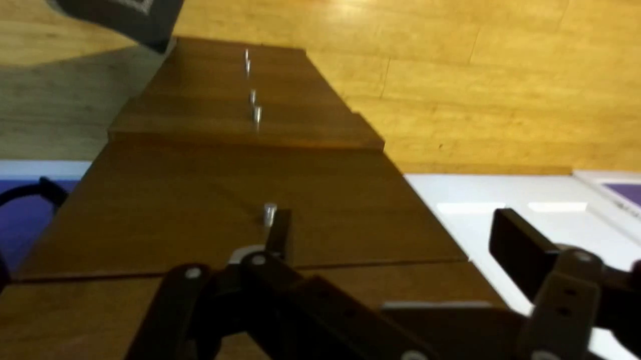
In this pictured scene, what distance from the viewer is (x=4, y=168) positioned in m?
1.078

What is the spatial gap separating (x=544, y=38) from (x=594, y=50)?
8.98 inches

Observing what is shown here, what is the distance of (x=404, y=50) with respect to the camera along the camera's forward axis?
3.870 feet

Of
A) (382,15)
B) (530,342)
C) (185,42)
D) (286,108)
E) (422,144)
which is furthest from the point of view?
(422,144)

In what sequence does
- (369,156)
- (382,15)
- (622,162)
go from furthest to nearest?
(622,162) > (382,15) > (369,156)

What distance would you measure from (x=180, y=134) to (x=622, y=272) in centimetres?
43.9

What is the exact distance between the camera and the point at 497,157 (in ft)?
4.839

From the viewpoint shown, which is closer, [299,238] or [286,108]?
[299,238]

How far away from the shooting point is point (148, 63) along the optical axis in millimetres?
1038

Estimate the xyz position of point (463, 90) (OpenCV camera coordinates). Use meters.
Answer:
(0.495, -0.323, 1.295)

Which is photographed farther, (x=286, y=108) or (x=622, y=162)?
(x=622, y=162)

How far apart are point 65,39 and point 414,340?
3.943 ft

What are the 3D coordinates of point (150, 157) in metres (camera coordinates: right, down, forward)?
(-0.194, -0.028, 0.414)

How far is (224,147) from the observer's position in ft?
1.514

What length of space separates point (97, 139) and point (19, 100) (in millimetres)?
207

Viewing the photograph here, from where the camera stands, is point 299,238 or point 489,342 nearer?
point 489,342

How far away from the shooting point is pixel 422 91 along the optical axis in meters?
1.263

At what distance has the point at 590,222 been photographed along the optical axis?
1285mm

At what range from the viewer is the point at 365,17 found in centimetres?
110.3

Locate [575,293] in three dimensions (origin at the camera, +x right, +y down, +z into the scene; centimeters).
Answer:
(6.3, 2.8, 9.1)

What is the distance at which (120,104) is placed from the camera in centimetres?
107.8

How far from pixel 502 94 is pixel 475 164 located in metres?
0.284

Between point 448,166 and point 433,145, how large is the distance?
0.127 m
